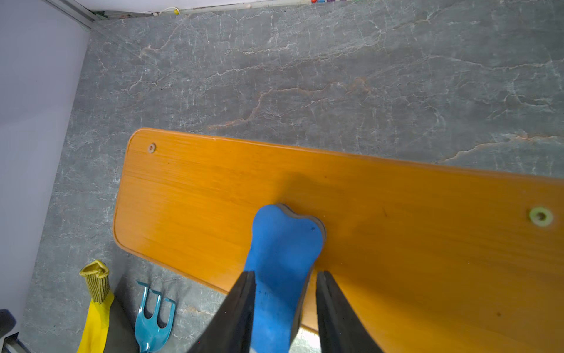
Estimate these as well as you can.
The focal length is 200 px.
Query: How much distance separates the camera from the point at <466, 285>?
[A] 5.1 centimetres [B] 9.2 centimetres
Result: [B]
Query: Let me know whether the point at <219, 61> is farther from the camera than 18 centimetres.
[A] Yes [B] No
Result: [A]
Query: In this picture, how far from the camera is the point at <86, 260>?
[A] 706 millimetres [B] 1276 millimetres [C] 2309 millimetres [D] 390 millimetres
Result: [D]
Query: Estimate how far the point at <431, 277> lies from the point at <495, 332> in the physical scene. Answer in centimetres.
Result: 3.0 centimetres
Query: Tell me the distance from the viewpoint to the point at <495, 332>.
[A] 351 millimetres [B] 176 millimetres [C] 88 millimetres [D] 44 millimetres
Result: [C]
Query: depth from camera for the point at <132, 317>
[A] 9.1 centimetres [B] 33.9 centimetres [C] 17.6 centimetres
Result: [B]
